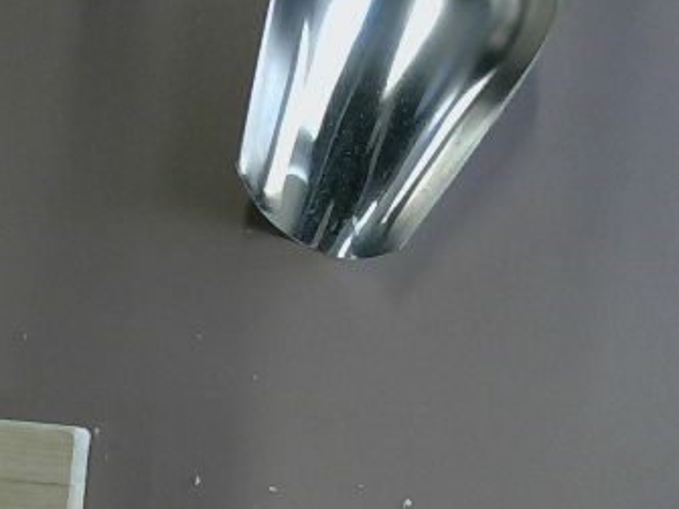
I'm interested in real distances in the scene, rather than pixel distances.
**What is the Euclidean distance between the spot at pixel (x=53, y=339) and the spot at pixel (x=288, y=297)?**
about 9.3 cm

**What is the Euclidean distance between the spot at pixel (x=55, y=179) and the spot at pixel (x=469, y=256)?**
about 16.3 cm

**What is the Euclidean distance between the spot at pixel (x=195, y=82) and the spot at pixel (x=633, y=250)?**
about 18.1 cm

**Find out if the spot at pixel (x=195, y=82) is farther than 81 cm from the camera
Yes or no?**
no

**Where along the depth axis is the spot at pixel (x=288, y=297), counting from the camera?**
about 36.1 cm

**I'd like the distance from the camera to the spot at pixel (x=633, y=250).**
about 35.8 cm

